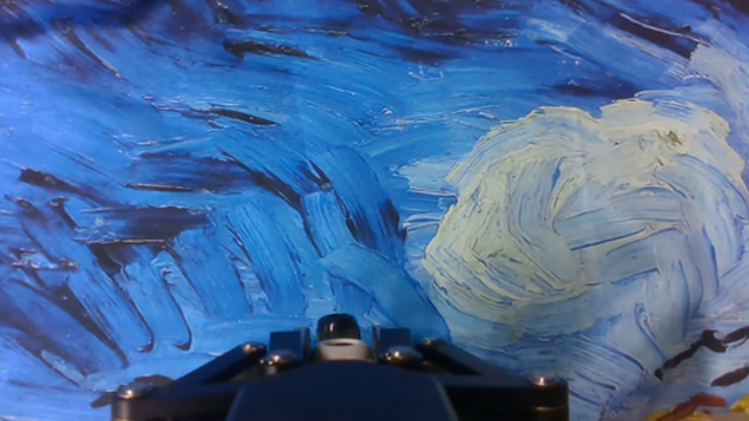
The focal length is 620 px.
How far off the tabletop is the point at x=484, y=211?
Its height is 0.0 cm.

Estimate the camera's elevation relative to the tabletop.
The camera is at 41.6 cm.

